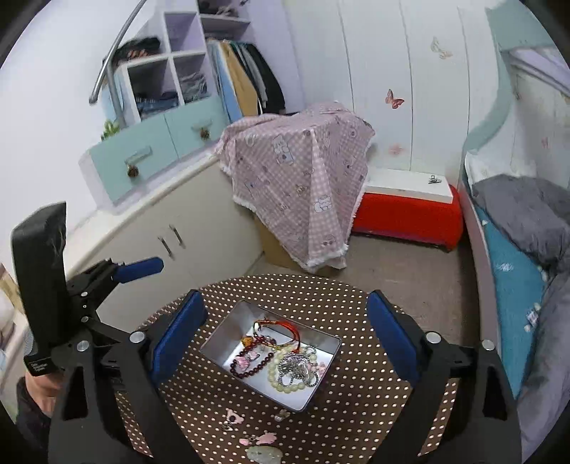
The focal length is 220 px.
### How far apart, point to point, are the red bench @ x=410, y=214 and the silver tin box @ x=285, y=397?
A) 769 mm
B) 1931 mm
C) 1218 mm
C

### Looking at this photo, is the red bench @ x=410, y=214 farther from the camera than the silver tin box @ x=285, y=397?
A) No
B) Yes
B

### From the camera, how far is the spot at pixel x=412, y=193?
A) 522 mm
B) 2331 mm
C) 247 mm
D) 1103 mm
D

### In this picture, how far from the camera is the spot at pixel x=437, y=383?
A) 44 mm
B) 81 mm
A

